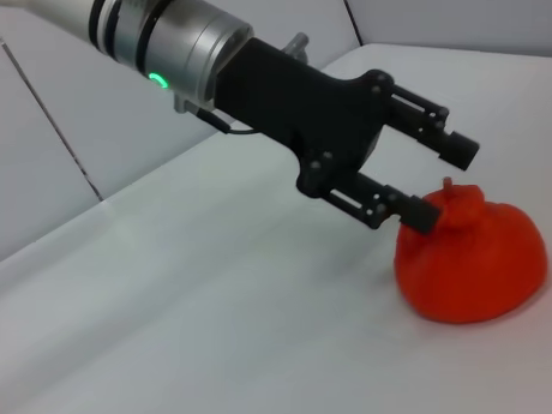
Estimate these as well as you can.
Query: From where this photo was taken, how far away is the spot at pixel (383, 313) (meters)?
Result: 0.469 m, roughly.
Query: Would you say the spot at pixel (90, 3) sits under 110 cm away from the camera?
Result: yes
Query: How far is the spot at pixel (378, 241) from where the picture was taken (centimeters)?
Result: Approximately 54.4 cm.
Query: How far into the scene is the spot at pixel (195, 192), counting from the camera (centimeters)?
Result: I'd estimate 78.1 cm.
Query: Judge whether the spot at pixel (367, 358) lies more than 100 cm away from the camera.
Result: no
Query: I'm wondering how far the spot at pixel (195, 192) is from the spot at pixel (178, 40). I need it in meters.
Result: It's about 0.361 m.
